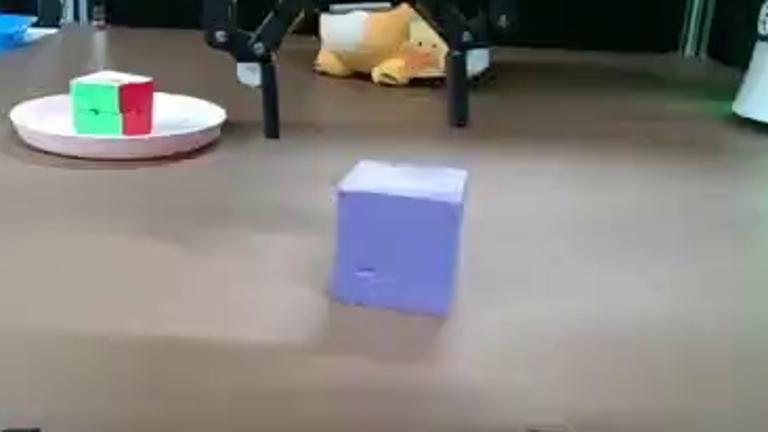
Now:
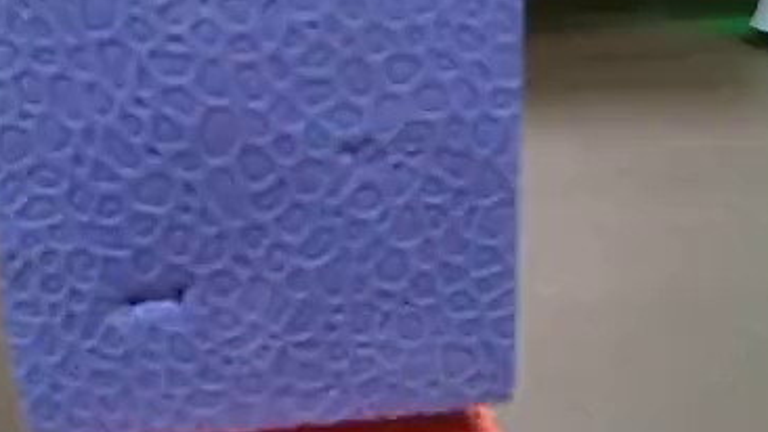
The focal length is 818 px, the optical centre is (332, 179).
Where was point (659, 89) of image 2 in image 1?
[644, 147]
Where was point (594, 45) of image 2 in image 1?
[610, 112]
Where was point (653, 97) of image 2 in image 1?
[637, 151]
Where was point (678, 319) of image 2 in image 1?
[600, 255]
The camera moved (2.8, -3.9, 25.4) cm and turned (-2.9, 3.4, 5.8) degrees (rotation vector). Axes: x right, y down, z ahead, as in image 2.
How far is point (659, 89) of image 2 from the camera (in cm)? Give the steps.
Same point in image 1: (644, 147)
Lens distortion: small
Corrected for the turn = (644, 147) rotated by (2.9, -3.4, -5.8) degrees = (584, 78)
Parallax in x = 584 - 659 = -75 px
Pixels from centre = 584 - 332 = 252 px
Depth = (focal length · move right - pixels from centre · move ahead) / parallax = (818 · 2.8 - 252 · 25.4) / (-75) = (2290.4 - 6400.8) / (-75) = -4110.4 / (-75) = 54.8 cm
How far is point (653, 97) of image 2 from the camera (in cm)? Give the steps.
Same point in image 1: (637, 151)
Lens distortion: small
Corrected for the turn = (637, 151) rotated by (2.9, -3.4, -5.8) degrees = (578, 83)
Parallax in x = 578 - 653 = -75 px
Pixels from centre = 578 - 332 = 246 px
Depth = (focal length · move right - pixels from centre · move ahead) / parallax = (818 · 2.8 - 246 · 25.4) / (-75) = (2290.4 - 6248.4) / (-75) = -3958 / (-75) = 52.8 cm
